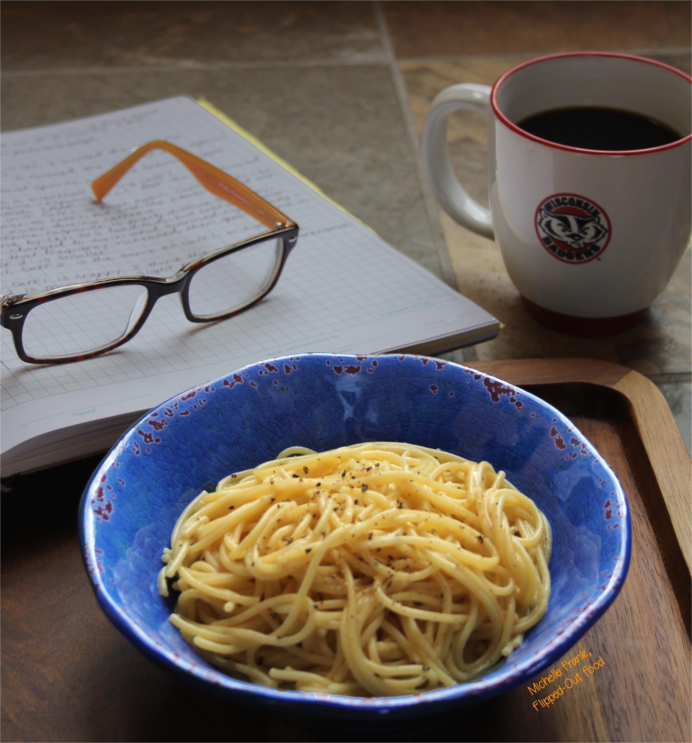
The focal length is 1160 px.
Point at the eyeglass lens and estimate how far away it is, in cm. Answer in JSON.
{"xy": [82, 321], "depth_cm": 43.4}
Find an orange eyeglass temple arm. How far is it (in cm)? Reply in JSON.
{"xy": [203, 177], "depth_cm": 51.2}
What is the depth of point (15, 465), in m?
0.366
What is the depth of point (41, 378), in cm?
39.6
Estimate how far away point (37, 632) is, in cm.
33.5
